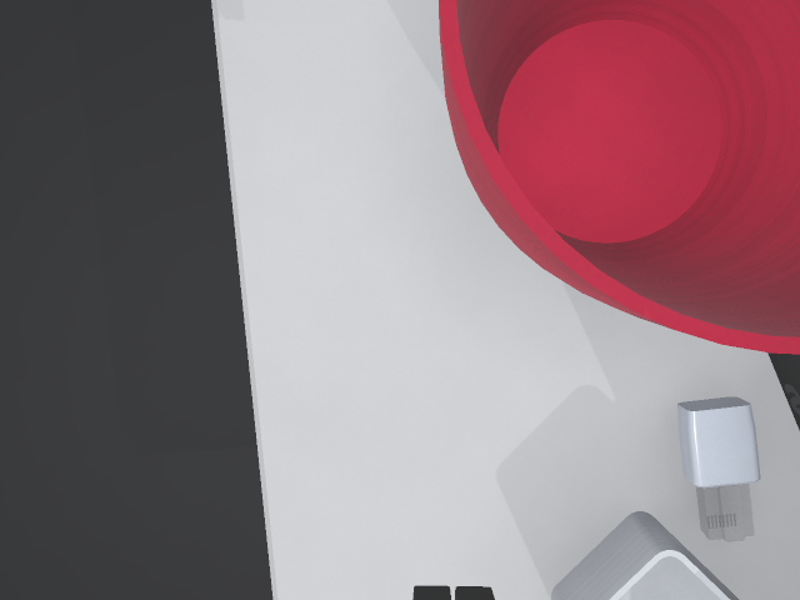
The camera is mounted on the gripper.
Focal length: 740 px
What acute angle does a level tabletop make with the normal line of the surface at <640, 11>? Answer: 16 deg
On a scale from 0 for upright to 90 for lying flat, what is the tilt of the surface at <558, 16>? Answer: 16 deg
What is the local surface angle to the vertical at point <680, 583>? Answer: 90 deg
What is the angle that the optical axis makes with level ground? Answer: 85 deg
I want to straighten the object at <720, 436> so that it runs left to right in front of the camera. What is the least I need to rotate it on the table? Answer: 83 deg
